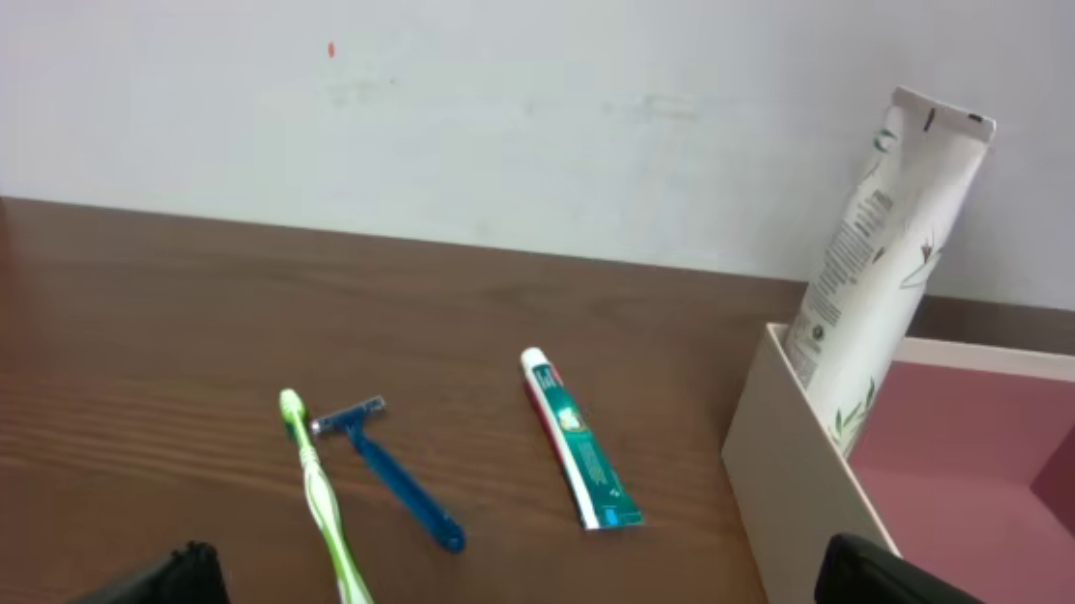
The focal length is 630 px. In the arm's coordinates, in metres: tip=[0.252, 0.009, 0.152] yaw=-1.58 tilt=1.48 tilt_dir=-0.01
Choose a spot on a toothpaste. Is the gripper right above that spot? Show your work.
Toothpaste: pixel (603, 500)
Going straight down, the gripper lands: below the picture
Error right in the picture: about 0.065 m
Error up in the picture: about 0.172 m
Picture right, in the arm's axes = (cos(yaw), sin(yaw)) = (cos(-1.58), sin(-1.58)) = (-0.009, -1.000)
Picture up, in the arm's axes = (-sin(yaw), cos(yaw)) = (1.000, -0.009)
Move = error right * picture right + error up * picture up = 0.065 * (-0.009, -1.000) + 0.172 * (1.000, -0.009) = (0.171, -0.067) m
New position = tip + move = (0.252, 0.009) + (0.171, -0.067) = (0.423, -0.058) m
Distance to move = sqrt(0.171^2 + (-0.067)^2) = 0.184 m
Lined up (within 0.02 m)? 0.184 >= 0.02, so no
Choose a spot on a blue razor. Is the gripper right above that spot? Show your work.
Blue razor: pixel (344, 423)
Going straight down, the gripper lands: below the picture
Error right in the picture: about -0.080 m
Error up in the picture: about 0.226 m
Picture right, in the arm's axes = (cos(yaw), sin(yaw)) = (cos(-1.58), sin(-1.58)) = (-0.009, -1.000)
Picture up, in the arm's axes = (-sin(yaw), cos(yaw)) = (1.000, -0.009)
Move = error right * picture right + error up * picture up = -0.080 * (-0.009, -1.000) + 0.226 * (1.000, -0.009) = (0.227, 0.078) m
New position = tip + move = (0.252, 0.009) + (0.227, 0.078) = (0.479, 0.087) m
Distance to move = sqrt(0.227^2 + 0.078^2) = 0.240 m
Lined up (within 0.02 m)? 0.240 >= 0.02, so no
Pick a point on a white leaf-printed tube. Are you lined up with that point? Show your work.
White leaf-printed tube: pixel (933, 137)
Going straight down, the gripper lands: below the picture
Error right in the picture: about 0.161 m
Error up in the picture: about 0.185 m
Picture right, in the arm's axes = (cos(yaw), sin(yaw)) = (cos(-1.58), sin(-1.58)) = (-0.009, -1.000)
Picture up, in the arm's axes = (-sin(yaw), cos(yaw)) = (1.000, -0.009)
Move = error right * picture right + error up * picture up = 0.161 * (-0.009, -1.000) + 0.185 * (1.000, -0.009) = (0.184, -0.163) m
New position = tip + move = (0.252, 0.009) + (0.184, -0.163) = (0.436, -0.154) m
Distance to move = sqrt(0.184^2 + (-0.163)^2) = 0.246 m
Lined up (within 0.02 m)? 0.246 >= 0.02, so no
